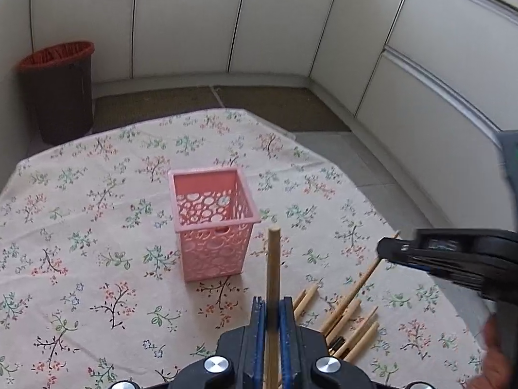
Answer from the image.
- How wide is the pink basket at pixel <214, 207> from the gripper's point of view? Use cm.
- 7.7 centimeters.
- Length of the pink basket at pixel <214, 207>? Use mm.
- 120 millimeters.
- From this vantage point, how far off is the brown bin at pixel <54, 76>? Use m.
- 0.592 meters.
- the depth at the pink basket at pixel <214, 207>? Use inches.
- 13.0 inches.
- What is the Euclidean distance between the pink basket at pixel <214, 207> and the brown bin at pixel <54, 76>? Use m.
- 0.746 meters.
